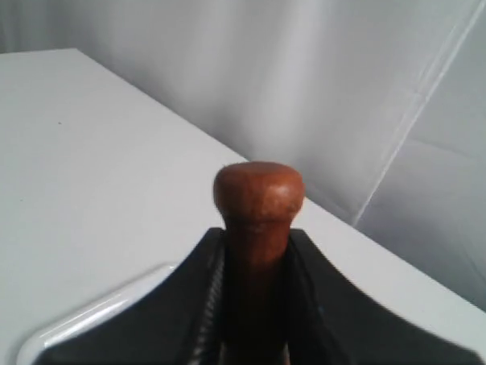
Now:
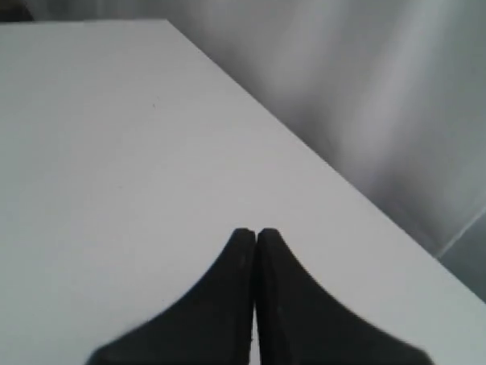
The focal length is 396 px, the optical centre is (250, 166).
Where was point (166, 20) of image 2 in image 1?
[75, 48]
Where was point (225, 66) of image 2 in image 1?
[138, 83]
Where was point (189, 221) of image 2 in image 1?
[104, 224]
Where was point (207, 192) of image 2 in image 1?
[123, 195]
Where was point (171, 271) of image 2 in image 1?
[87, 271]
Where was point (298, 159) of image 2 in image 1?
[214, 156]
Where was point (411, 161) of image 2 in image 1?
[315, 142]
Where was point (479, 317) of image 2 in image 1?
[387, 267]
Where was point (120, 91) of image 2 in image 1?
[26, 115]
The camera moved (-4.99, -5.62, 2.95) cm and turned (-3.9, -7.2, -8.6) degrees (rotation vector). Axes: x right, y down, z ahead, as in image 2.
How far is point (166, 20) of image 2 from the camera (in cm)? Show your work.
Same point in image 1: (75, 48)
Lens distortion: small
Without the rotation = (75, 48) rotated by (3.9, 7.2, 8.6) degrees = (149, 3)
Shift in x = 149 - 166 = -17 px
Pixels from centre = 149 - 250 = -101 px
Depth = (focal length * move right - pixels from centre * move ahead) / shift = (396 * (-4.99) - (-101) * 2.95) / (-17) = (-1976.04 - (-297.95)) / (-17) = -1678.09 / (-17) = 98.7 cm
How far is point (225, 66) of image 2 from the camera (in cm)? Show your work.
Same point in image 1: (138, 83)
Lens distortion: small
Without the rotation = (138, 83) rotated by (3.9, 7.2, 8.6) degrees = (204, 45)
Shift in x = 204 - 225 = -21 px
Pixels from centre = 204 - 250 = -46 px
Depth = (focal length * move right - pixels from centre * move ahead) / shift = (396 * (-4.99) - (-46) * 2.95) / (-21) = (-1976.04 - (-135.7)) / (-21) = -1840.34 / (-21) = 87.6 cm
